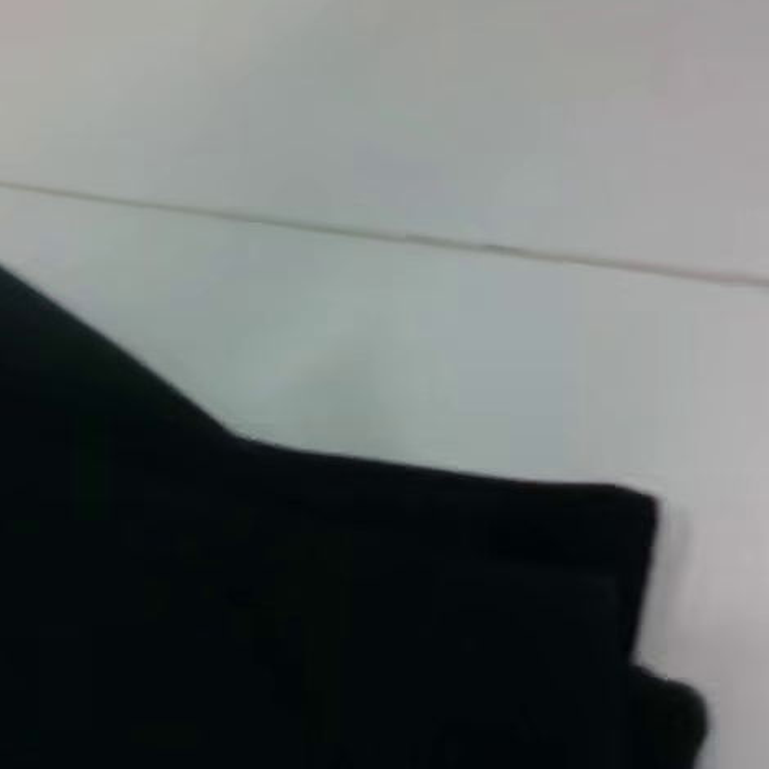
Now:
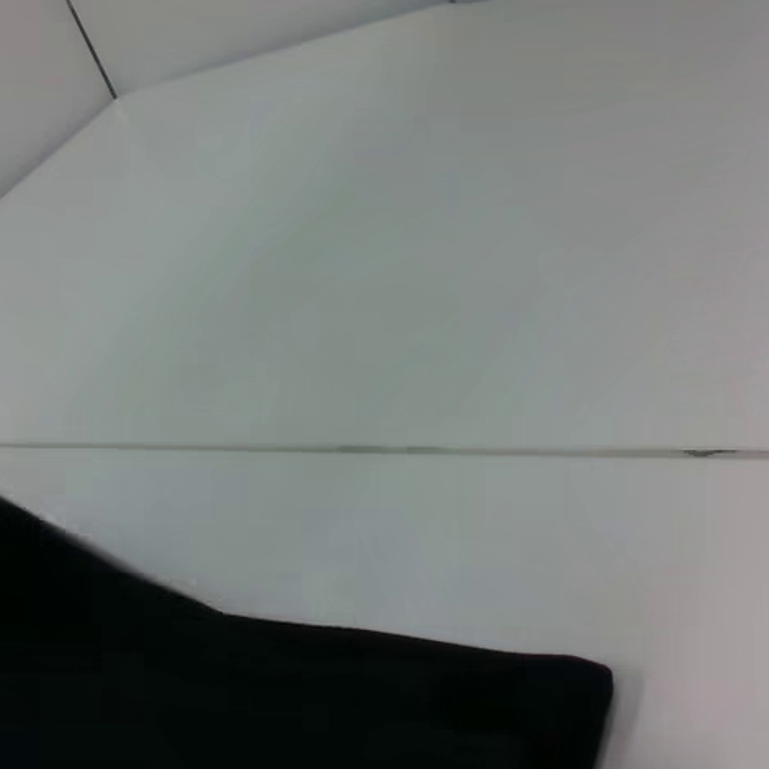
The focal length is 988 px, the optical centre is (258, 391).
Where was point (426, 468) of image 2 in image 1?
[519, 274]
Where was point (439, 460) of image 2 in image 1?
[535, 267]
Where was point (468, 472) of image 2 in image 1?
[570, 283]
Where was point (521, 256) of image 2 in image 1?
[652, 58]
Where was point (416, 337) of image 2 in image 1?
[518, 132]
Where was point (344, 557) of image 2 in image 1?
[413, 355]
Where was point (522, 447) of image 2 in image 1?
[638, 264]
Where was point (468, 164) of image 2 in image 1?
out of view
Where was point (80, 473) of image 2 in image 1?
[111, 228]
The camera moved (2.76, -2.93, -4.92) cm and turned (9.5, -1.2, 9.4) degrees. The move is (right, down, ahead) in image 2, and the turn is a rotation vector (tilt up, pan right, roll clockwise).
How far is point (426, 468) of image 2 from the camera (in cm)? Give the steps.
Match in image 1: (519, 274)
Lens distortion: small
Without the rotation = (519, 274) rotated by (-9.5, 1.2, -9.4) degrees = (529, 395)
Shift in x = 529 − 426 = 103 px
Pixels from centre = 529 − 258 = 271 px
Depth = (focal length × move right − pixels from centre × move ahead) / shift = (988 × 2.76 − 271 × (-4.92)) / 103 = (2726.88 − (-1333.32)) / 103 = 4060.2 / 103 = 39.4 cm
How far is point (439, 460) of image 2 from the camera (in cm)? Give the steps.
Match in image 1: (535, 267)
Lens distortion: small
Without the rotation = (535, 267) rotated by (-9.5, 1.2, -9.4) degrees = (544, 386)
Shift in x = 544 − 439 = 105 px
Pixels from centre = 544 − 258 = 286 px
Depth = (focal length × move right − pixels from centre × move ahead) / shift = (988 × 2.76 − 286 × (-4.92)) / 105 = (2726.88 − (-1407.12)) / 105 = 4134 / 105 = 39.4 cm
